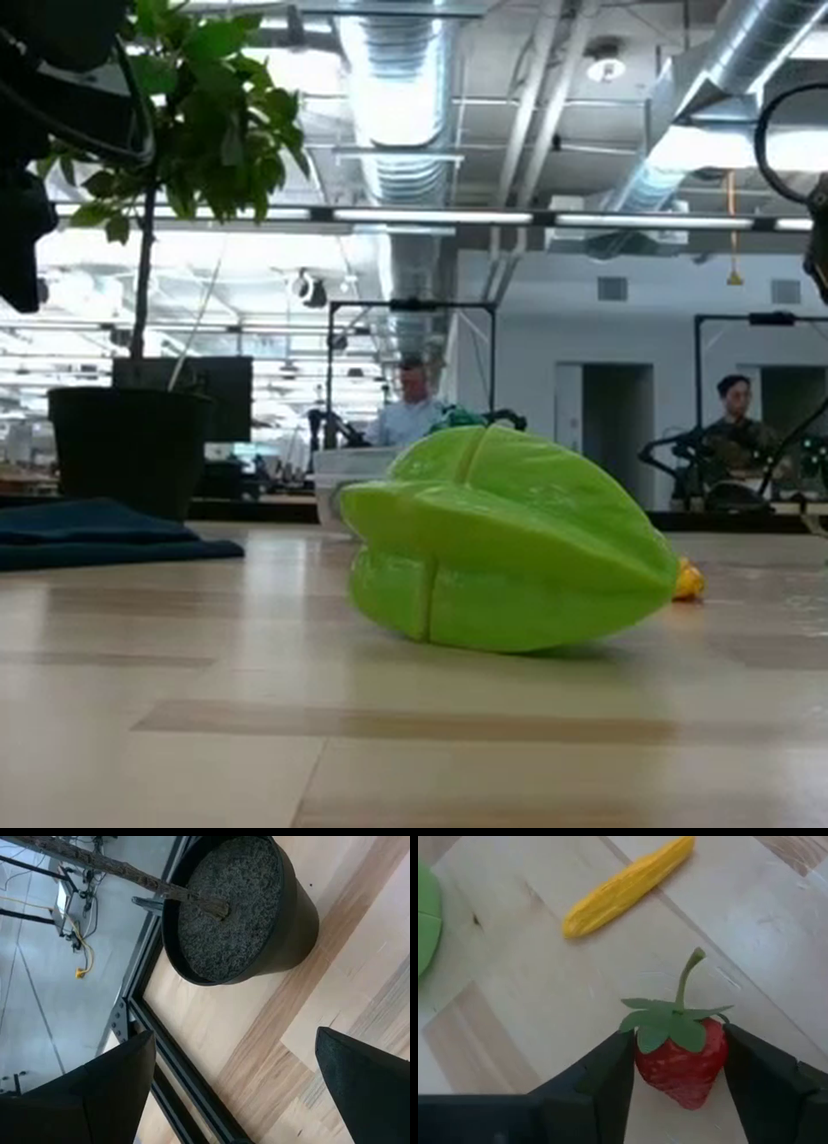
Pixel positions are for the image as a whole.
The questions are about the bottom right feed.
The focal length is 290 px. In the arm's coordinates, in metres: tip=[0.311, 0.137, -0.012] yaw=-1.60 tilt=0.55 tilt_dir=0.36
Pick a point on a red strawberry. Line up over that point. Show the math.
Red strawberry: at (679, 1063)
Spot straight below the gripper: (680, 1035)
Offset right in the image ≈ 0.002 m
Offset up in the image ≈ -0.008 m
Image right, in the arm's axes = (cos(yaw), sin(yaw)) = (cos(-1.60), sin(-1.60)) = (-0.029, -1.000)
Image up, in the arm's axes = (-sin(yaw), cos(yaw)) = (1.000, -0.029)
Move = offset right × image right + offset up × image up = 0.002 × (-0.029, -1.000) + (-0.008) × (1.000, -0.029) = (-0.008, -0.002) m
New position = tip + move = (0.311, 0.137) + (-0.008, -0.002) = (0.303, 0.135) m
Length of the move = √((-0.008)² + (-0.002)²) = 0.008 m
Lined up already (within 0.02 m)? 0.008 < 0.02, so yes
